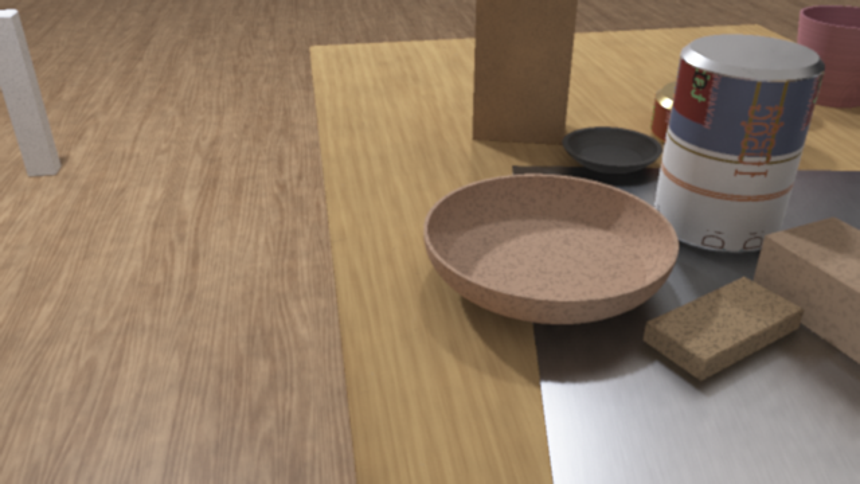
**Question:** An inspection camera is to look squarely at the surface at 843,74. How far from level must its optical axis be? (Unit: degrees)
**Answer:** 10

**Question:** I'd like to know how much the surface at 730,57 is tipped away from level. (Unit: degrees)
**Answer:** 0

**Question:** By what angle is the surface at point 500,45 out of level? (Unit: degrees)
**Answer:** 90

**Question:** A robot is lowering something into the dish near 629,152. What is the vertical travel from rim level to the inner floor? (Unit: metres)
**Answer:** 0.010

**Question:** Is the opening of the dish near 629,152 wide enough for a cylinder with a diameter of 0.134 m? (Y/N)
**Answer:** N.

